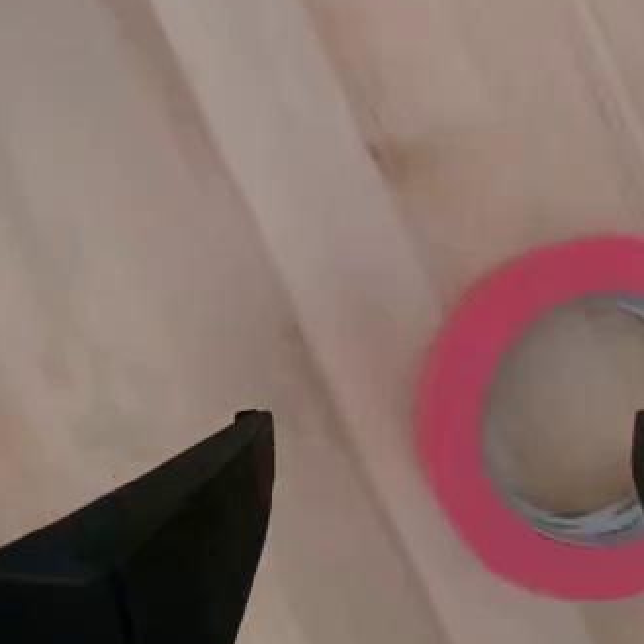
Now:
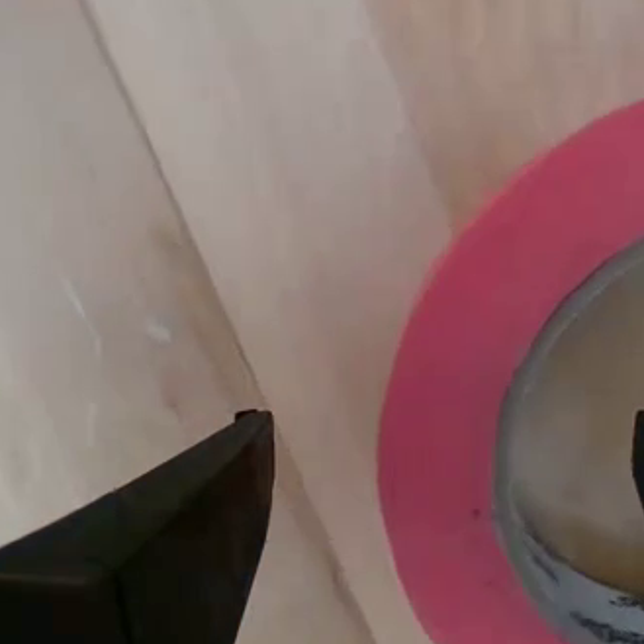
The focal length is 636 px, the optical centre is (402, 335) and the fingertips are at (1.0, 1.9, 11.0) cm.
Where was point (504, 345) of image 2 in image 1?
[483, 374]
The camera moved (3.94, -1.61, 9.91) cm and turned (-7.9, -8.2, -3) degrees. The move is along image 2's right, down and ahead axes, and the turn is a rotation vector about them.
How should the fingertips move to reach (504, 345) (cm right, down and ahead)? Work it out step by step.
Same point in image 1: (483, 374)
Lens distortion: small
Corrected for the turn = (483, 374) rotated by (7.9, 8.2, 3) degrees = (578, 293)
Shift in x = 578 - 504 = 74 px
Pixels from centre = 578 - 402 = 176 px
Depth = (focal length * move right - pixels from centre * move ahead) / shift = (636 * 3.94 - 176 * 9.91) / 74 = (2505.84 - 1744.16) / 74 = 761.68 / 74 = 10.3 cm
Right of the camera = (x - centre x) * depth / focal length = (504 - 402) * 10.3 / 636 = 1.7 cm
Down from the camera = (y - centre y) * depth / focal length = (345 - 335) * 10.3 / 636 = 0.2 cm
Offset = (right, down, depth) - fingertips = (1.7, 0.2, 10.3) - (1.0, 1.9, 11.0) = (0.7, -1.7, -0.7) cm
Would the fingertips close on that exact spot? no
